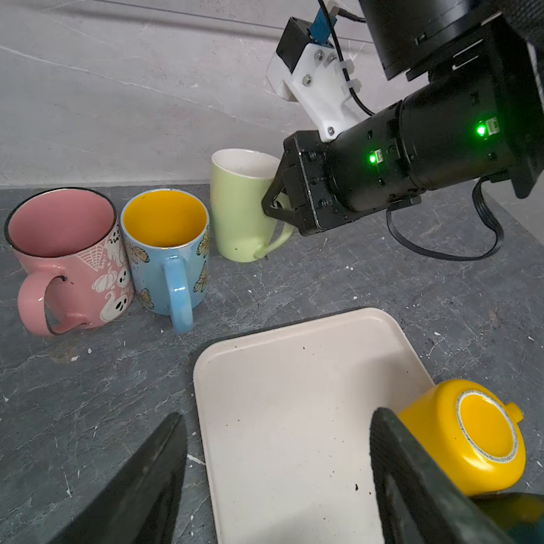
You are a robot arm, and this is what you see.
Shifting the green mug seen at (235, 221) onto where the beige tray seen at (293, 386) is means going, along the camera's axes, 2.4 inches right, 6.7 inches down and 0.9 inches forward.
camera-frame move from the pink mug seen at (63, 236) to the blue mug seen at (163, 218): 3.6 inches right, 0.9 inches up and 1.3 inches forward
